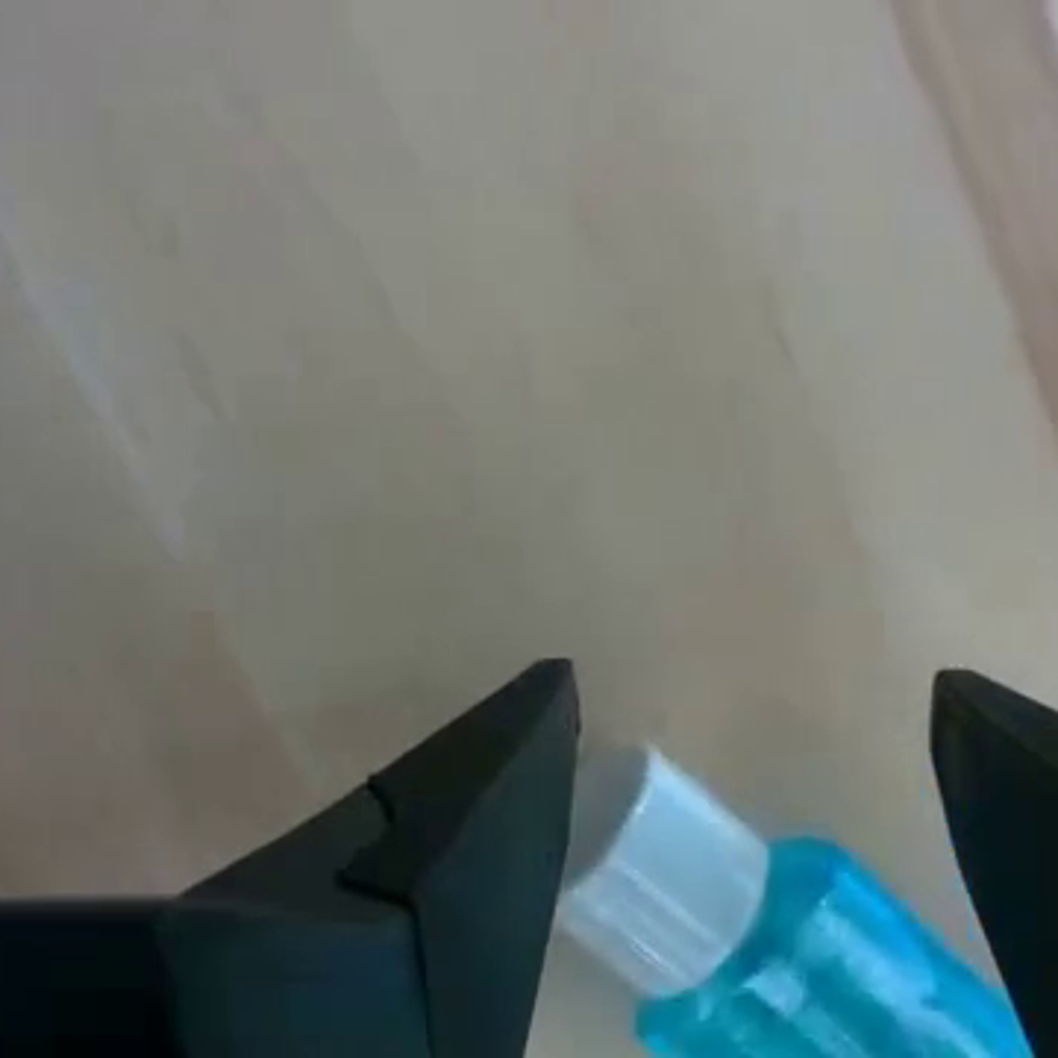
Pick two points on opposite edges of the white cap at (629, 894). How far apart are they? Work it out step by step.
Real size: about 2.4 cm
Endpoints: (583, 949), (712, 796)
Size in the image = sqrt((712 - 583)^2 + (949 - 796)^2) = 200 px
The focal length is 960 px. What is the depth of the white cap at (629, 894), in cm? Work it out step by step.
Distance from the camera = focal length * real size / size in the image = 960 * 2.4 / 200 = 11.5 cm
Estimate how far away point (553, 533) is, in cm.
11.8
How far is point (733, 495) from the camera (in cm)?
12.4
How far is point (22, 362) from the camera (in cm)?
10.2
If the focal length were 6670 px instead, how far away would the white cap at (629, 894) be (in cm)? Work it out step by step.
Distance from the camera = focal length * real size / size in the image = 6670 * 2.4 / 200 = 80.0 cm
